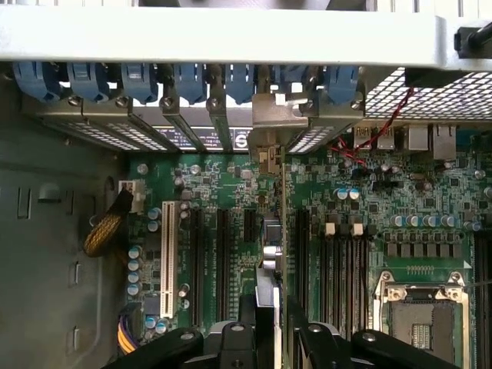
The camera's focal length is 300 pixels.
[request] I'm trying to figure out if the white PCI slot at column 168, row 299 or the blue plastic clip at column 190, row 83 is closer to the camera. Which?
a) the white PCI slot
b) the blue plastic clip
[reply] b
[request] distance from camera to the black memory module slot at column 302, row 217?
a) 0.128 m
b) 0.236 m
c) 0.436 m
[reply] b
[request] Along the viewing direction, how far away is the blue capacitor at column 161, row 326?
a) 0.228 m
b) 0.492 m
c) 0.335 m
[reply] a
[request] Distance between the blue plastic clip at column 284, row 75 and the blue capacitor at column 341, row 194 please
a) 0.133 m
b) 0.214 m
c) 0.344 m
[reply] a
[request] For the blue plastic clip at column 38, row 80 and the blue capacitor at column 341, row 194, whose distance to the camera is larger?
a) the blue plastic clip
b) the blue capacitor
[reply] b
